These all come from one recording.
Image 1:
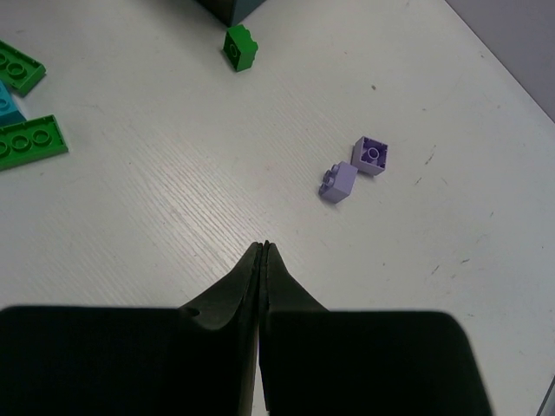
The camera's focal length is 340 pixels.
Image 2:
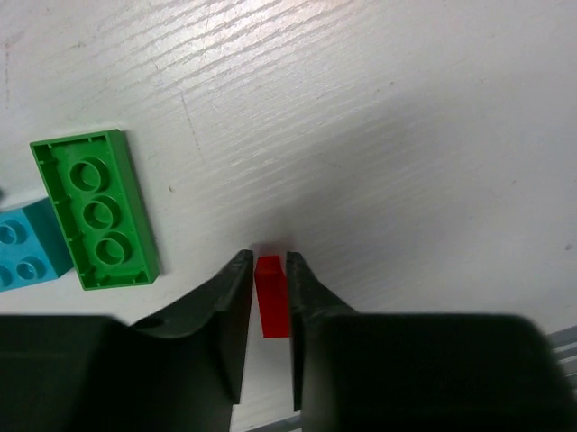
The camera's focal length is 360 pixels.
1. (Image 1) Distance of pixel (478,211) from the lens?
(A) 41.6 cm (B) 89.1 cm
(A)
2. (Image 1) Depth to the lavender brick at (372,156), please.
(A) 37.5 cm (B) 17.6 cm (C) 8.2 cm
(A)
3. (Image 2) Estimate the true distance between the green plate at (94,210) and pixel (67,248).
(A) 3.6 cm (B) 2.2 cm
(B)
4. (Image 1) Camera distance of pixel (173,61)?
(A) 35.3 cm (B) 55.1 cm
(A)
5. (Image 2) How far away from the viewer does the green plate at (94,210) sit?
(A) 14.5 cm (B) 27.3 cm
(A)
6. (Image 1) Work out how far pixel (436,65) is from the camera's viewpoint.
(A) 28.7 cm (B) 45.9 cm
(B)
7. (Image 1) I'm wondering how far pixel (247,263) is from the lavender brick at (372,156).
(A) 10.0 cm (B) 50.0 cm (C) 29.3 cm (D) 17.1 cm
(C)
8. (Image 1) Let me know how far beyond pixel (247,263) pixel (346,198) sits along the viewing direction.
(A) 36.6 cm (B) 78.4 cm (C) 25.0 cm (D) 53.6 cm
(C)
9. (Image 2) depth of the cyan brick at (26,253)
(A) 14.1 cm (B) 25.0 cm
(A)
